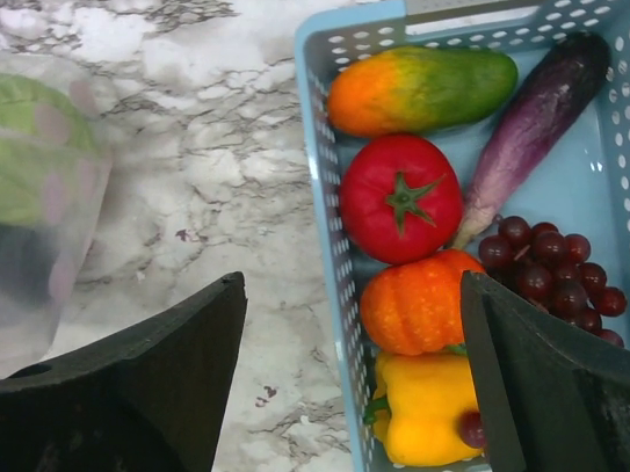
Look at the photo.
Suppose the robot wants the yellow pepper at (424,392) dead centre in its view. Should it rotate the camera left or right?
right

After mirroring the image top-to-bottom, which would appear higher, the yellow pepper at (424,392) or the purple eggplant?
the yellow pepper

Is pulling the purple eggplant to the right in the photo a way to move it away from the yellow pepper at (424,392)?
yes

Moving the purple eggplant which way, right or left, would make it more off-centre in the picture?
right

